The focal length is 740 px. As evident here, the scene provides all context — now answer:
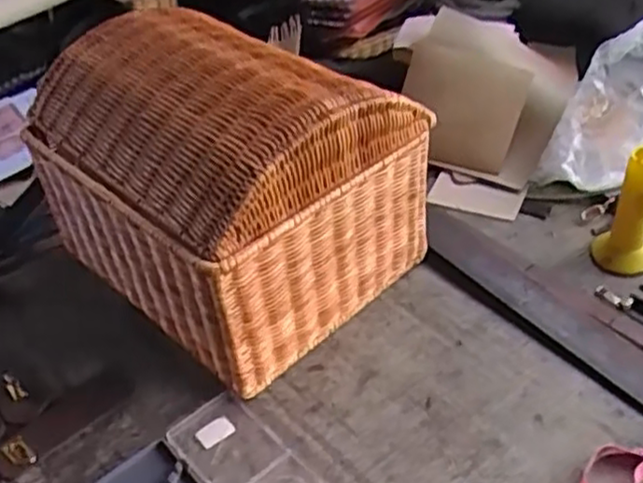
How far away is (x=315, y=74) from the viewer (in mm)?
706

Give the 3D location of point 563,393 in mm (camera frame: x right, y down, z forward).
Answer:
(212, 133, 656)

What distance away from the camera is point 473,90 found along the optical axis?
0.987 metres

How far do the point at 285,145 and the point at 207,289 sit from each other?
13.1 cm

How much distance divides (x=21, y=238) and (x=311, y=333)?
1.412 feet

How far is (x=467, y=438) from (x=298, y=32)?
28.32 inches

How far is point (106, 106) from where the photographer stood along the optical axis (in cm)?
70.4

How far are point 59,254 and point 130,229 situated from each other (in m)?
0.289

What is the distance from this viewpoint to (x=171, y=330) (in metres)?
0.735

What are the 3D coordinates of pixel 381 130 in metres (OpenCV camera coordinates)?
(0.053, -0.098, 0.653)

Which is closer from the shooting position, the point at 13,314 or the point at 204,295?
the point at 204,295

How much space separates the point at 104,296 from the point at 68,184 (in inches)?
5.37

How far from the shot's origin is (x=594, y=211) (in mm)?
852

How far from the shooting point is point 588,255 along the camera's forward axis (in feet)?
2.638

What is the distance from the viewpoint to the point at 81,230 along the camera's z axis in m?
0.781

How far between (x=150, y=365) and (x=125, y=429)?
2.98 inches

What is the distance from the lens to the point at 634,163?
71.9 cm

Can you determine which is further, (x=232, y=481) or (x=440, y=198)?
(x=440, y=198)

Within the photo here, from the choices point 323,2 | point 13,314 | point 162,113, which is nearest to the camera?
point 162,113

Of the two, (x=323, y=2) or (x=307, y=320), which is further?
(x=323, y=2)

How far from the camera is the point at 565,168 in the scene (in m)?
0.863

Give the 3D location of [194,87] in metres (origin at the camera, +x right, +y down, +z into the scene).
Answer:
(-0.117, -0.142, 0.677)

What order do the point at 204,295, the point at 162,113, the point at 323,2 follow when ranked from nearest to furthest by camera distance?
the point at 204,295, the point at 162,113, the point at 323,2
